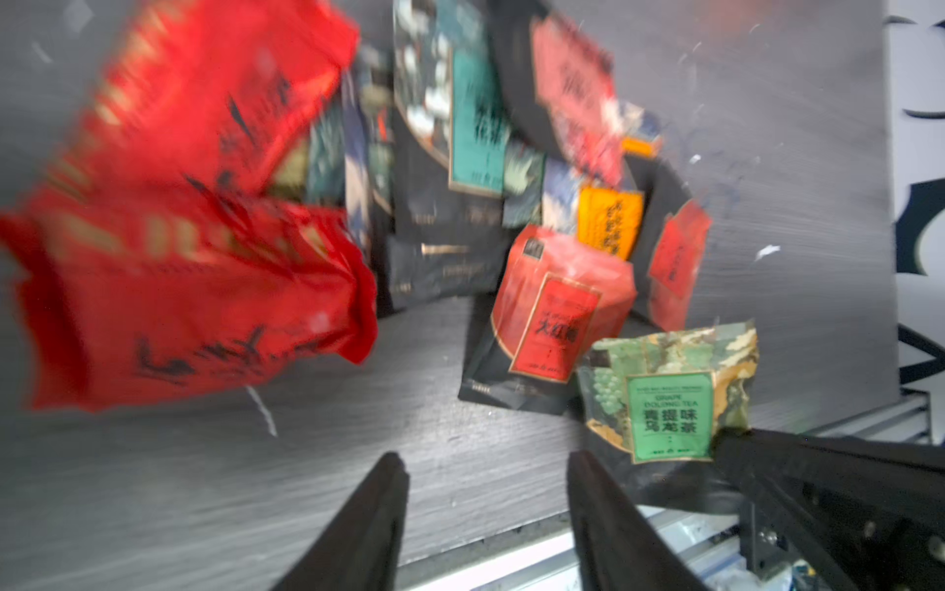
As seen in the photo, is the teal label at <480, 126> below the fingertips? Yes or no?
No.
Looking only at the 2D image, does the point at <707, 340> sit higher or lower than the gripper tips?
The point at <707, 340> is higher in the 2D image.
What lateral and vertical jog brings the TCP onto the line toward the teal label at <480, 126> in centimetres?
Correction is 0.1 cm right and 8.2 cm up.
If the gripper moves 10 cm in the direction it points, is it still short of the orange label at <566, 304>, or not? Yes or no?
No
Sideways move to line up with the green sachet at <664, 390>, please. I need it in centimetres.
Something like 8.2 cm right.
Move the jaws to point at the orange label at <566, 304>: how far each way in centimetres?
Move 4.3 cm right and 0.7 cm up to align with the orange label at <566, 304>.
